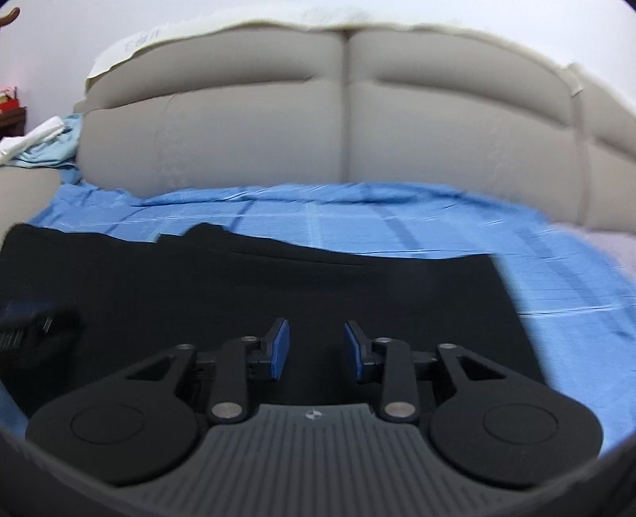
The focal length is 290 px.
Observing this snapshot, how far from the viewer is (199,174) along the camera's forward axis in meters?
0.532

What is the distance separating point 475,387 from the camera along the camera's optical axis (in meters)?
0.061

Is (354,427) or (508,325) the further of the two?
(508,325)

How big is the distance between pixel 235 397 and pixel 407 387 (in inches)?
1.64

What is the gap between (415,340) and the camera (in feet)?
0.629

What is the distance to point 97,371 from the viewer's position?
0.157m

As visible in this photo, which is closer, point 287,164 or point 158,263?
point 158,263

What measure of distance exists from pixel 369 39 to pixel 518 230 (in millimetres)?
478

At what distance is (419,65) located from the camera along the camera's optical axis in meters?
0.497

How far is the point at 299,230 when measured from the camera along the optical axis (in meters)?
0.362

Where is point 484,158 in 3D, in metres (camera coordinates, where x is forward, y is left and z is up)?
(0.503, -0.337, 0.192)

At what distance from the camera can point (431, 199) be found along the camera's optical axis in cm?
50.8

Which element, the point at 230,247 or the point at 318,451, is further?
the point at 230,247

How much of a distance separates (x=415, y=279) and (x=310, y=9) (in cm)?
62.4

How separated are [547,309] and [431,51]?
543 millimetres

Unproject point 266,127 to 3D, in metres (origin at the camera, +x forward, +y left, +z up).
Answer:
(0.522, 0.092, 0.240)

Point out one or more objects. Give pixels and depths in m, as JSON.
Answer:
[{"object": "grey padded headboard", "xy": [342, 131], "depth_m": 0.539}]

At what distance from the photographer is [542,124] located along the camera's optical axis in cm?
49.4
